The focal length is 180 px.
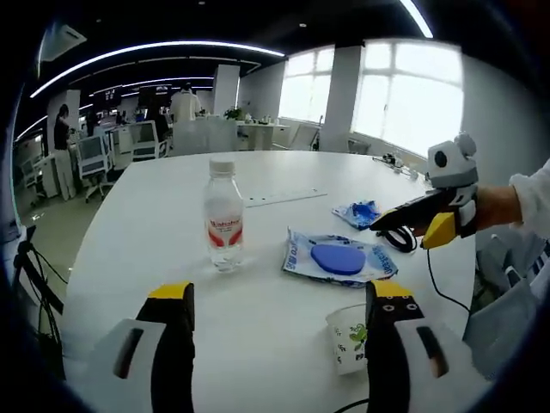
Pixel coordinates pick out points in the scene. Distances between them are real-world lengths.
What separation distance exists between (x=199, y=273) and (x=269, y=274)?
0.112m

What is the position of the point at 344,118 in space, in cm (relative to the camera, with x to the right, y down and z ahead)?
(108.8, -147.6, 271.0)

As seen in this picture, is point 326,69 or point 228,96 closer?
point 326,69

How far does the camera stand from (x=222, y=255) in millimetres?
239

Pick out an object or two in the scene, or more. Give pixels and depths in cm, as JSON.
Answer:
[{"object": "table", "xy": [137, 216], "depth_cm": 34.4}]

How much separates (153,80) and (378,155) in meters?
6.148

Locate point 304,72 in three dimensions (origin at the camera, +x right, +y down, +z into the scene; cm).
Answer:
(55.7, -303.1, 333.5)

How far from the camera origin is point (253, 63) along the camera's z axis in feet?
14.143

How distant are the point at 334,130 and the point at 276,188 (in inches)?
113.04

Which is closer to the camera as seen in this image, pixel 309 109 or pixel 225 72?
pixel 309 109

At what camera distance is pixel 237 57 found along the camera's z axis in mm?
3866

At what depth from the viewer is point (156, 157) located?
1.888m

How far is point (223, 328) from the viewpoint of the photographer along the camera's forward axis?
0.182 metres

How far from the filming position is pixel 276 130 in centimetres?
341.8

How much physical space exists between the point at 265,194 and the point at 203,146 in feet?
2.455

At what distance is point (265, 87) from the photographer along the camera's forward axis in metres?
4.672

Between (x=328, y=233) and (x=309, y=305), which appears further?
(x=328, y=233)

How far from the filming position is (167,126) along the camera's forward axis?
2127 mm
